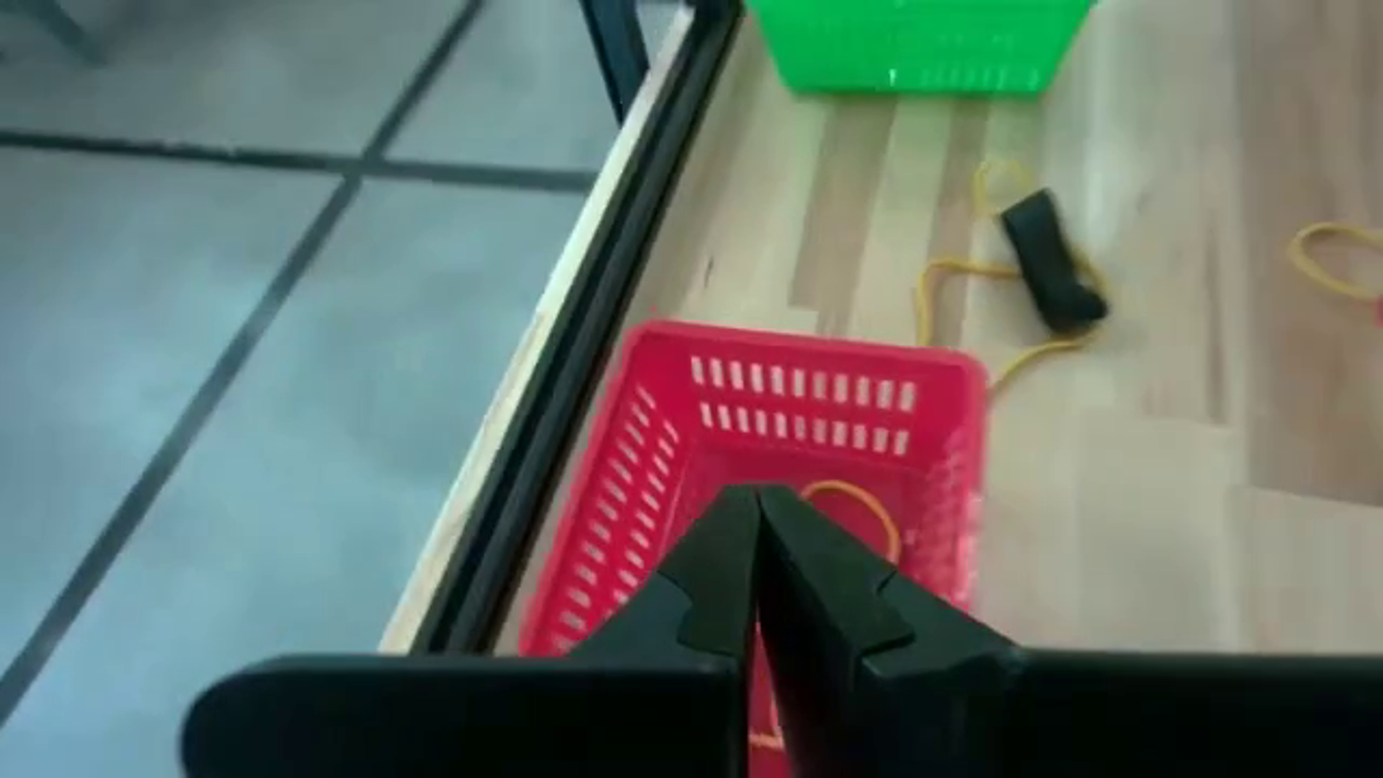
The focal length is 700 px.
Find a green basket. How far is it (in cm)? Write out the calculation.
Location: (954, 46)
Opposite edges: (768, 46), (1068, 46)
Span in pixels = 1068 - 768 = 300 px
Real span ≈ 13.4 cm
Distance = focal length × real span / span in pixels = 700 × 13.4 / 300 = 31.3 cm
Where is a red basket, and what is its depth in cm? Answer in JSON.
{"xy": [737, 407], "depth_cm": 25.0}
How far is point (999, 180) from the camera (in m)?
0.311
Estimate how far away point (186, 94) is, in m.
2.289
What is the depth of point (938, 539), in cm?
20.4
